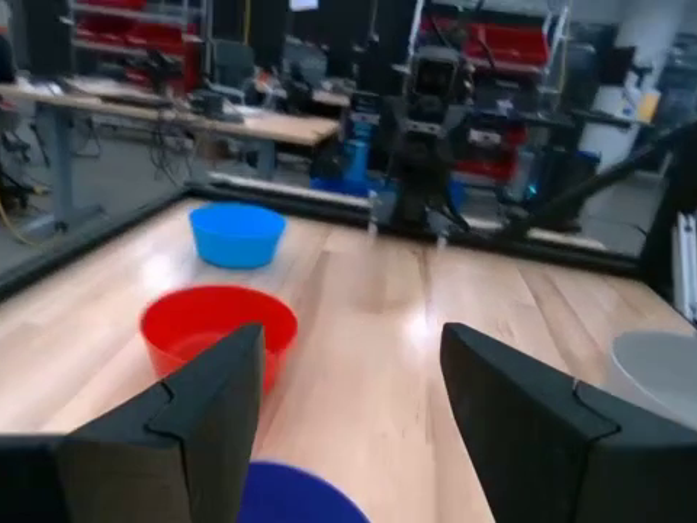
Q1. Which sits further from the lens, pixel x=513, y=281 or pixel x=312, y=368?
A1. pixel x=513, y=281

Q2. Pixel x=44, y=37 — depth (metres)? Leave out the unit.
A2. 2.691

Q3. How much farther from the viewer is pixel x=31, y=198 than pixel x=609, y=188 (metres)? Leave out the unit.
A3. 2.209

Q4. Can you tell me which is farther away, pixel x=289, y=472 or pixel x=151, y=103?
A4. pixel x=151, y=103

Q5. Between pixel x=312, y=368 and pixel x=31, y=198, what's the distance (metres)? Leave out the unit.
A5. 3.315

